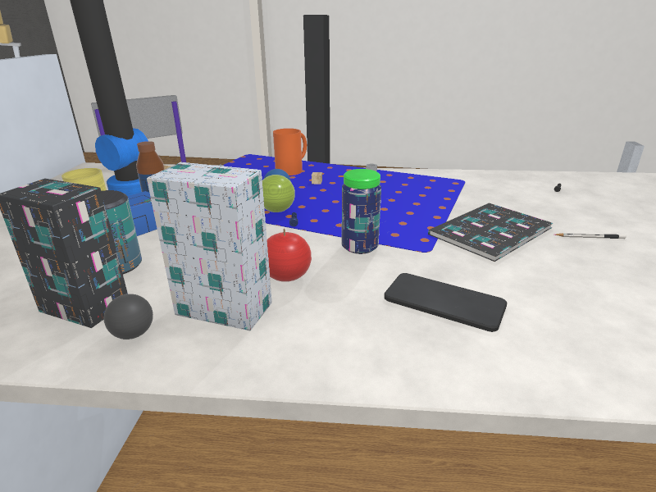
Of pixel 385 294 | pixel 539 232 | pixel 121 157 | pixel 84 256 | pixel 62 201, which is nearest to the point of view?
pixel 62 201

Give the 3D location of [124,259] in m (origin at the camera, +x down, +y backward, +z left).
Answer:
(0.020, -0.639, 0.296)

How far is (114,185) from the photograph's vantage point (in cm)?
90.4

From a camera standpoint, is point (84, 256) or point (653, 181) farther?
point (653, 181)

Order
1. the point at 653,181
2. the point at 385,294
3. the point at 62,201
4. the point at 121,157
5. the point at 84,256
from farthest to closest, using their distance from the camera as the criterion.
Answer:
the point at 653,181 > the point at 121,157 > the point at 385,294 > the point at 84,256 > the point at 62,201

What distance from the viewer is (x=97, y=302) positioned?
1.763 ft

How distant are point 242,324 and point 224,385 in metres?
0.091

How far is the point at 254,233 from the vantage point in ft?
1.647

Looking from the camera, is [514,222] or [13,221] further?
[514,222]

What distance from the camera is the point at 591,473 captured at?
51.49 inches

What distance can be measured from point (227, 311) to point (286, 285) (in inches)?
4.48

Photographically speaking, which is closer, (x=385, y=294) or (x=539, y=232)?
(x=385, y=294)

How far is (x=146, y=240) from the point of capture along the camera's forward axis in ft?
2.453

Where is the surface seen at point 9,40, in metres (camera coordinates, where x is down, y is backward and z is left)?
(-0.456, -0.975, 0.708)

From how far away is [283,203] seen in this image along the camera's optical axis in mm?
815

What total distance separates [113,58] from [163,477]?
1152 millimetres

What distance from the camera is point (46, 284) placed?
1.741 feet

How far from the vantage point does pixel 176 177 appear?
47.4 cm

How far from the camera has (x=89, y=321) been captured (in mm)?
531

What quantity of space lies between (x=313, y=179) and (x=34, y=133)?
638mm

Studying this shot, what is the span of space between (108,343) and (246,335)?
0.158 meters

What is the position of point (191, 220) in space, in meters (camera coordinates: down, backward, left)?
(-0.027, -0.481, 0.150)

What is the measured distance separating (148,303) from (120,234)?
0.161 metres
